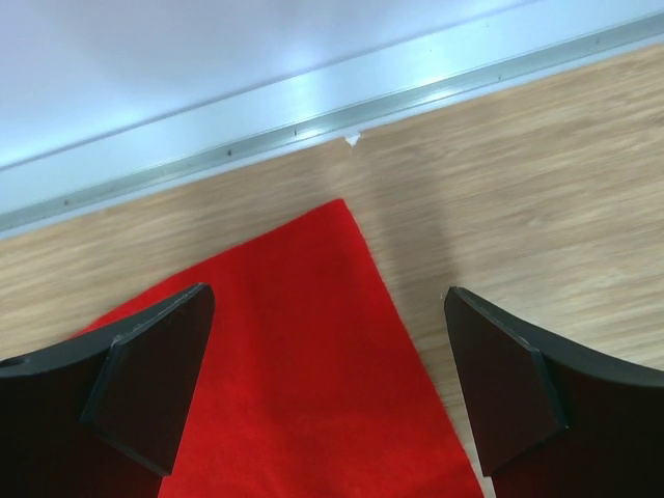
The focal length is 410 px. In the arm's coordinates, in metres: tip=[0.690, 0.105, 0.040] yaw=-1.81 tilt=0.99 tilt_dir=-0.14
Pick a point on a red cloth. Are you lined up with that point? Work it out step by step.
Red cloth: pixel (316, 404)
Where the gripper would land if lowered vertically: (329, 297)
Error right in the picture ~ -0.005 m
Error up in the picture ~ -0.041 m
Picture right, in the arm's axes = (cos(yaw), sin(yaw)) = (cos(-1.81), sin(-1.81)) = (-0.237, -0.972)
Picture up, in the arm's axes = (-sin(yaw), cos(yaw)) = (0.972, -0.237)
Move = error right * picture right + error up * picture up = -0.005 * (-0.237, -0.972) + (-0.041) * (0.972, -0.237) = (-0.039, 0.015) m
New position = tip + move = (0.690, 0.105) + (-0.039, 0.015) = (0.651, 0.120) m
Distance to move = sqrt((-0.039)**2 + 0.015**2) = 0.042 m
Lined up (within 0.02 m)? 0.042 >= 0.02, so no
